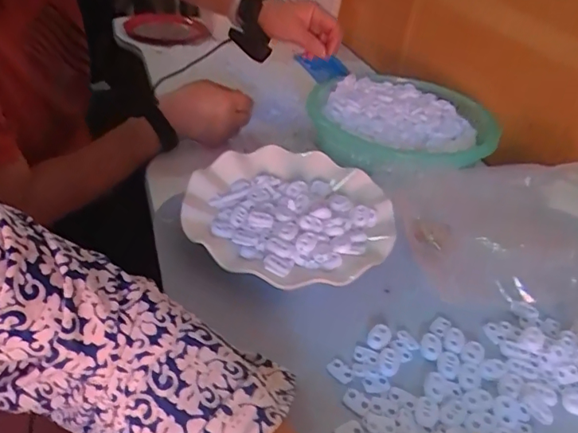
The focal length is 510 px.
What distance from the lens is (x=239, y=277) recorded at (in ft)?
1.29

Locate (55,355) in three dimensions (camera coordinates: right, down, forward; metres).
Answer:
(-0.119, 0.071, 0.261)

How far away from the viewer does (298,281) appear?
1.290 feet

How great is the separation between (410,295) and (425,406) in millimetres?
103

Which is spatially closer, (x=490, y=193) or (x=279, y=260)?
(x=279, y=260)

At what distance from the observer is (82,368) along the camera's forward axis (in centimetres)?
27.6

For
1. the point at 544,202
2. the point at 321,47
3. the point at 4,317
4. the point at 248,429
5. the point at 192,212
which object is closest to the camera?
the point at 4,317

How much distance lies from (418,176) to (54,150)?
1.524 feet

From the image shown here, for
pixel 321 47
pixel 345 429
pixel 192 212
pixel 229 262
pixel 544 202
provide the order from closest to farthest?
pixel 345 429
pixel 229 262
pixel 192 212
pixel 544 202
pixel 321 47

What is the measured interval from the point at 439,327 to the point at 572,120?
52.2cm

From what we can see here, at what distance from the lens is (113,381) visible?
285mm

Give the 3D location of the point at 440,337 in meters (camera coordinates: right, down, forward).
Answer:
(0.117, 0.093, 0.394)

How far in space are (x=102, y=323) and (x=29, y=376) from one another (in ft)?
0.14

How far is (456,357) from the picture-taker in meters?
0.38

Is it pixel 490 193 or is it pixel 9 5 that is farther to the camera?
pixel 9 5

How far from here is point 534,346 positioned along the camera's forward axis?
38.9 cm

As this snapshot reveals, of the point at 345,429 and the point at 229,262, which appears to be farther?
the point at 229,262

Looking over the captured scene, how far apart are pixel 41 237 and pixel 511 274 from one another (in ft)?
1.18

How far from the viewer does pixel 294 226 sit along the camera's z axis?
1.438ft

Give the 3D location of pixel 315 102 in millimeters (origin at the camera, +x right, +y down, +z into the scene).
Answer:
(40, -172, 772)

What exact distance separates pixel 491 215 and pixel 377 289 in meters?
0.20

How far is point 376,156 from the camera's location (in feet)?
1.93

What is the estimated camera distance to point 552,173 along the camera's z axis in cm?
56.6
